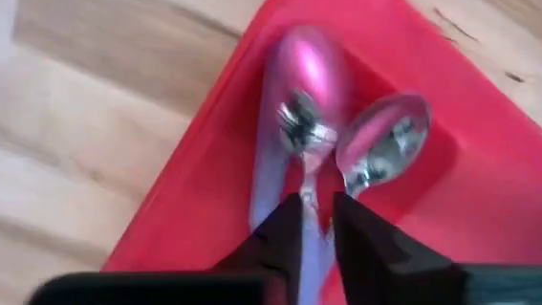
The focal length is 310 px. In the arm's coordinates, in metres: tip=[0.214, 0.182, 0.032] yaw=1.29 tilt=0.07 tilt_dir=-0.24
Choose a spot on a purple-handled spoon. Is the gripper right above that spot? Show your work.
Purple-handled spoon: at (306, 104)
Where the gripper would land: (313, 167)
Offset right in the image ≈ -0.004 m
Offset up in the image ≈ 0.027 m
Image right, in the arm's axes = (cos(yaw), sin(yaw)) = (cos(1.29), sin(1.29)) = (0.277, 0.961)
Image up, in the arm's axes = (-sin(yaw), cos(yaw)) = (-0.961, 0.277)
Move = offset right × image right + offset up × image up = -0.004 × (0.277, 0.961) + 0.027 × (-0.961, 0.277) = (-0.027, 0.004) m
Goal = tip + move = (0.214, 0.182) + (-0.027, 0.004) = (0.187, 0.186) m
Distance to move = √((-0.027)² + 0.004²) = 0.027 m
Lined up (within 0.02 m)? 0.027 ≥ 0.02, so no
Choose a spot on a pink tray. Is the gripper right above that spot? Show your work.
Pink tray: at (512, 218)
Where the gripper would land: (313, 167)
Offset right in the image ≈ 0.114 m
Offset up in the image ≈ -0.043 m
Image right, in the arm's axes = (cos(yaw), sin(yaw)) = (cos(1.29), sin(1.29)) = (0.277, 0.961)
Image up, in the arm's axes = (-sin(yaw), cos(yaw)) = (-0.961, 0.277)
Move = offset right × image right + offset up × image up = 0.114 × (0.277, 0.961) + (-0.043) × (-0.961, 0.277) = (0.073, 0.098) m
Goal = tip + move = (0.214, 0.182) + (0.073, 0.098) = (0.287, 0.280) m
Distance to move = √(0.073² + 0.098²) = 0.122 m
Lined up (within 0.02 m)? 0.122 ≥ 0.02, so no
